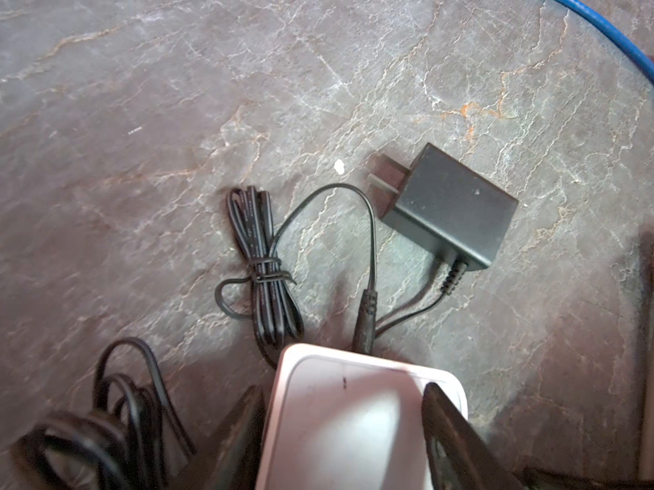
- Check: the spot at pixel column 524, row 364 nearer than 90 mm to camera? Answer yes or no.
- No.
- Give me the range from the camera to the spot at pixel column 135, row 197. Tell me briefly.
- It's about 127 mm away.
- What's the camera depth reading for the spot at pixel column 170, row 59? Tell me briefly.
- 150 mm.
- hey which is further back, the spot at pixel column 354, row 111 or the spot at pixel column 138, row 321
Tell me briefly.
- Farther: the spot at pixel column 354, row 111
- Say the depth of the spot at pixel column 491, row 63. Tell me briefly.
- 186 mm or so.
